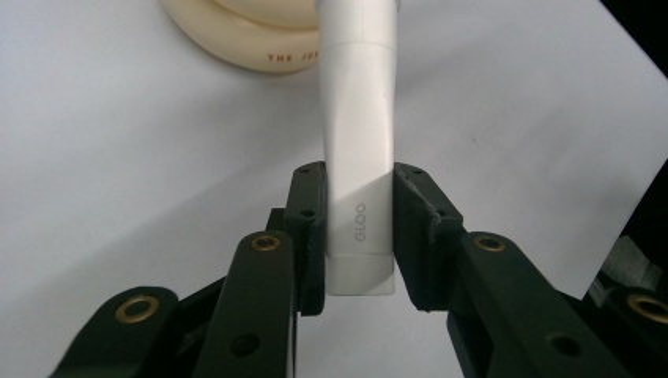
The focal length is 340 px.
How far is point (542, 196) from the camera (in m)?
0.236
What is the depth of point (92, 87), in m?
0.148
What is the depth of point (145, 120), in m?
0.152
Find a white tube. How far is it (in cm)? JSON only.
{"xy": [358, 21], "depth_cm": 8.7}
